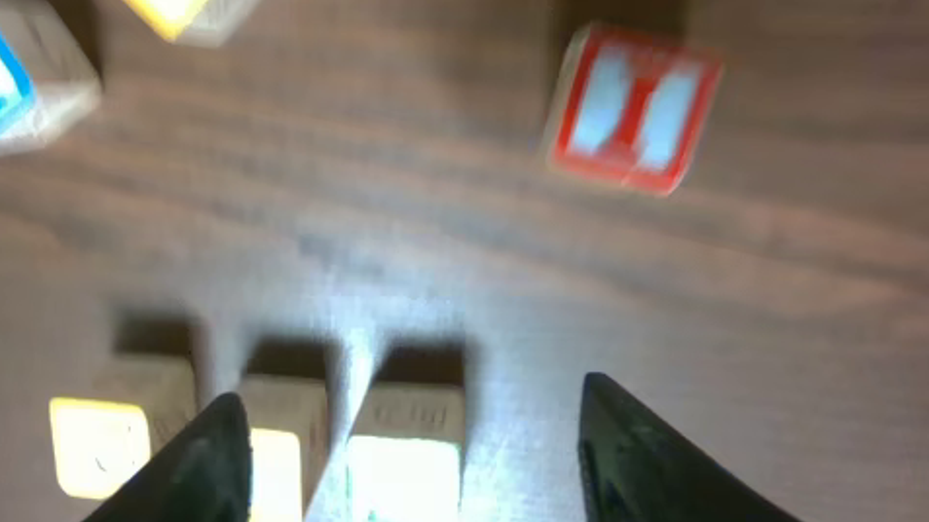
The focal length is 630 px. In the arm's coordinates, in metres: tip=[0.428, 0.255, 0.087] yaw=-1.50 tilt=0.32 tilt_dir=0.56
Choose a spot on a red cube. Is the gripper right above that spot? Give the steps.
Red cube: pixel (631, 104)
Where the gripper would land: (446, 280)
Error right in the picture ~ 0.043 m
Error up in the picture ~ 0.050 m
Picture right, in the arm's axes = (cos(yaw), sin(yaw)) = (cos(-1.50), sin(-1.50)) = (0.071, -0.997)
Picture up, in the arm's axes = (-sin(yaw), cos(yaw)) = (0.997, 0.071)
Move = error right * picture right + error up * picture up = 0.043 * (0.071, -0.997) + 0.050 * (0.997, 0.071) = (0.053, -0.039) m
New position = tip + move = (0.428, 0.255) + (0.053, -0.039) = (0.481, 0.216) m
Length of the move = sqrt(0.053**2 + (-0.039)**2) = 0.066 m
Lined up (within 0.02 m)? 0.066 >= 0.02, so no
